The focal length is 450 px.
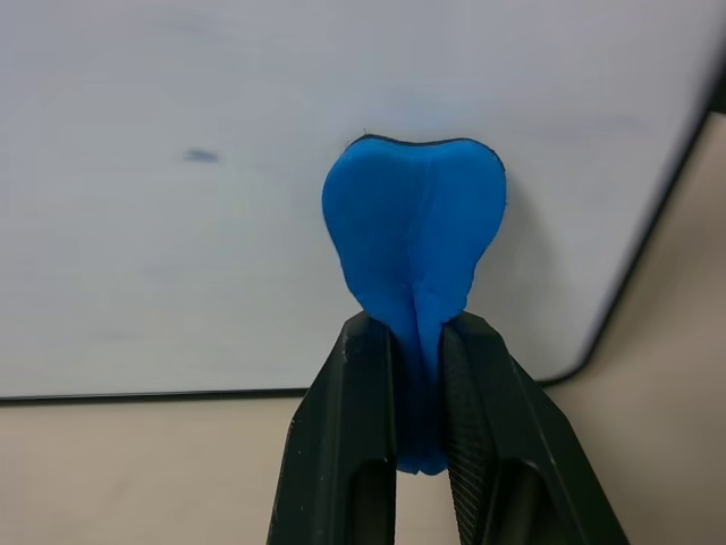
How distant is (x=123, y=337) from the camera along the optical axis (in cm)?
11.7

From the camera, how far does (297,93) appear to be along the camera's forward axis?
81mm

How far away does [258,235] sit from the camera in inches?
3.84

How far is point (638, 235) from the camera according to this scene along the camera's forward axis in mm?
104

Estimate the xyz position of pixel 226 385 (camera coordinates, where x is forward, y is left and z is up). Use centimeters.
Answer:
(12.9, 3.8, -3.3)

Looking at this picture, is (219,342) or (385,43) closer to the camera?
(385,43)

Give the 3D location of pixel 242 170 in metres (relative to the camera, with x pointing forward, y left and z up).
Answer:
(0.089, 0.023, 0.020)

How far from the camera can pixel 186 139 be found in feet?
0.279

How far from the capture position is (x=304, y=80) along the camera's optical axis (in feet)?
0.260

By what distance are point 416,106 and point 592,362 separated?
3.85 inches

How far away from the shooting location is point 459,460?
72mm

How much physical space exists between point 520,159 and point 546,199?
0.039 ft

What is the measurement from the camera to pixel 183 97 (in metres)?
0.081

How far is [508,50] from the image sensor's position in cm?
7.8

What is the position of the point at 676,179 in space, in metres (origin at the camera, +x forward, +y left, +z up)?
(0.104, -0.075, 0.022)

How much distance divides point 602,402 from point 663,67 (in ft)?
0.294

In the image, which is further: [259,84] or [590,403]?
[590,403]

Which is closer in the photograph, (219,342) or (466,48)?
(466,48)

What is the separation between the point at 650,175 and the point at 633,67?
0.084 ft

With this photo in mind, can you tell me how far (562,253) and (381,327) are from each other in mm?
52

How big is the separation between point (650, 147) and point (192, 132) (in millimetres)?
92
